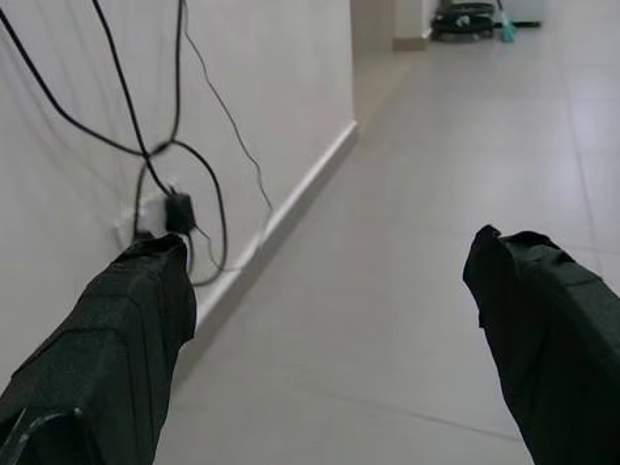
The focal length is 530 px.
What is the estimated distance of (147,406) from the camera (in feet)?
0.253

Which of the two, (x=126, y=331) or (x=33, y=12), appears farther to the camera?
(x=33, y=12)

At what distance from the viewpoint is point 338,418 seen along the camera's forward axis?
858mm

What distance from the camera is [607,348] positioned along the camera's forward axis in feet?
0.225

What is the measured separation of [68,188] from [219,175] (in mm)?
350

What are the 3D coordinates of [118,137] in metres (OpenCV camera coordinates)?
(-0.256, -0.126, 0.698)

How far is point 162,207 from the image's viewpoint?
2.661 ft

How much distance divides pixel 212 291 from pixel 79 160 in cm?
40.5

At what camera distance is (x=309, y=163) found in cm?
134.2

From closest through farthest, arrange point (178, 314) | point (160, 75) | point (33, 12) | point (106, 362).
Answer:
1. point (106, 362)
2. point (178, 314)
3. point (33, 12)
4. point (160, 75)

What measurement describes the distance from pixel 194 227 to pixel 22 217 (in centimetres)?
29.8

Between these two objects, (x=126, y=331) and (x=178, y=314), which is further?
(x=178, y=314)

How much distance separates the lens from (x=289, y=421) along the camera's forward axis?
0.857m

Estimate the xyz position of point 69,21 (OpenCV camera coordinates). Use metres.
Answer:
(-0.272, -0.239, 0.582)

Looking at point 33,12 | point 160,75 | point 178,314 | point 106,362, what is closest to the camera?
point 106,362

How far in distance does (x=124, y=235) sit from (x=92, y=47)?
259 mm

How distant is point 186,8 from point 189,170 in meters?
0.250

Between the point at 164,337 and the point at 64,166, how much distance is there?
0.603 metres

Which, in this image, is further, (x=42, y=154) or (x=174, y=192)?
(x=174, y=192)

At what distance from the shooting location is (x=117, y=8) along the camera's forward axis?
65.1cm

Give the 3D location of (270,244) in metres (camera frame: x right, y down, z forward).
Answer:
(-0.088, 0.027, 1.164)

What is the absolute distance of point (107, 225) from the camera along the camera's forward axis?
71.3 centimetres

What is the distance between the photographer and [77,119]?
0.624m
